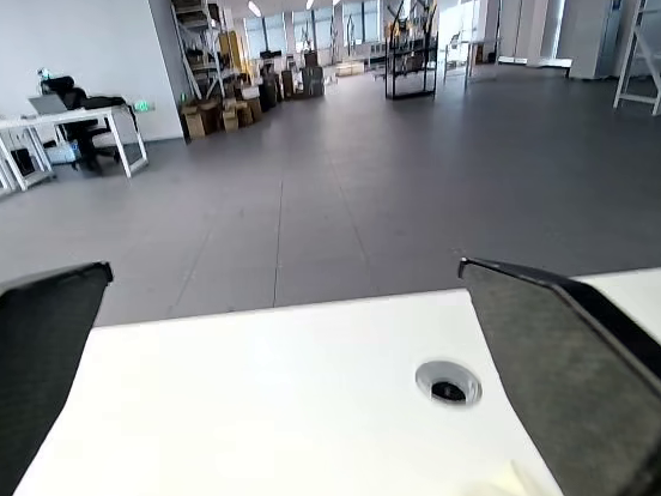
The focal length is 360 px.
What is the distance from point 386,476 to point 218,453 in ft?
0.49

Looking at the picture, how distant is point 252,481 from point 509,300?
0.994 ft

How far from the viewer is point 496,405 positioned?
0.34 m

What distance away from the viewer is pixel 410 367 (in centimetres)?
39.2

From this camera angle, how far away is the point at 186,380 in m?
0.40

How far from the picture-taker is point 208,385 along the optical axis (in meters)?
0.39

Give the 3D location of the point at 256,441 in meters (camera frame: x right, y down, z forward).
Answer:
(-0.069, 0.180, 0.327)

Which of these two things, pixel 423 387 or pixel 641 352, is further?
pixel 423 387

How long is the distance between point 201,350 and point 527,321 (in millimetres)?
435

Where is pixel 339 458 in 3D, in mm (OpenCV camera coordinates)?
(8, 183, 307)

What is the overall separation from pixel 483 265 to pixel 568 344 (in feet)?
0.10

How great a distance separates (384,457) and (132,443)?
24.1 cm

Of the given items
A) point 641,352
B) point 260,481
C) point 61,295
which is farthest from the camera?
point 260,481

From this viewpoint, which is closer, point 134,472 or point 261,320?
point 134,472

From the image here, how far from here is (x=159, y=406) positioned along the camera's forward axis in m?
0.37

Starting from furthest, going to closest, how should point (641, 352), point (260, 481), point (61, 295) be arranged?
point (260, 481) → point (61, 295) → point (641, 352)

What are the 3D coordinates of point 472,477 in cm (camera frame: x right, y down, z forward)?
(11.3, 18.3, 28.7)

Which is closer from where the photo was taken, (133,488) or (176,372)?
(133,488)

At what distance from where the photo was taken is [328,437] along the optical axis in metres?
0.33

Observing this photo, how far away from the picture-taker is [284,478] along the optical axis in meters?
0.29

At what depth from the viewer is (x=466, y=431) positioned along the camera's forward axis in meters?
0.32

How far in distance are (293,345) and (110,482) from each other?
0.714 feet

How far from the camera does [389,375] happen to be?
0.38 m
